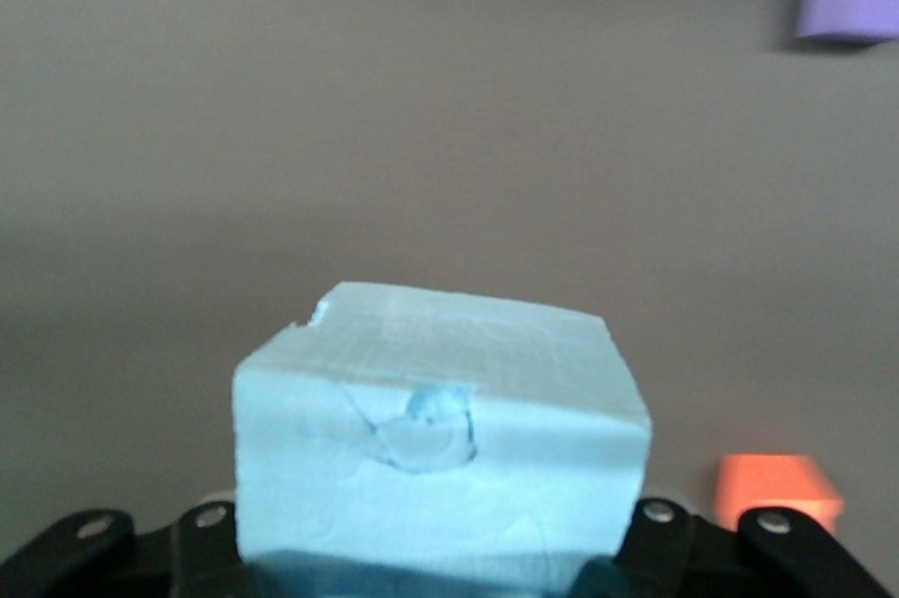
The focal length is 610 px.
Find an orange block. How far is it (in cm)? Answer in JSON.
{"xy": [754, 481], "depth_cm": 50.9}
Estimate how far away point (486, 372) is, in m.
0.091
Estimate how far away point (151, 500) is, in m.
0.576
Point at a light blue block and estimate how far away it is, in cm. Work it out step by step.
Position in the image: (440, 446)
Edge pixels: (236, 451), (646, 451)
Apparent size = 646 - 236 = 410 px
True size ≈ 5.7 cm
Distance = focal length * true size / apparent size = 610 * 5.7 / 410 = 8.5 cm
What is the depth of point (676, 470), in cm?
54.9
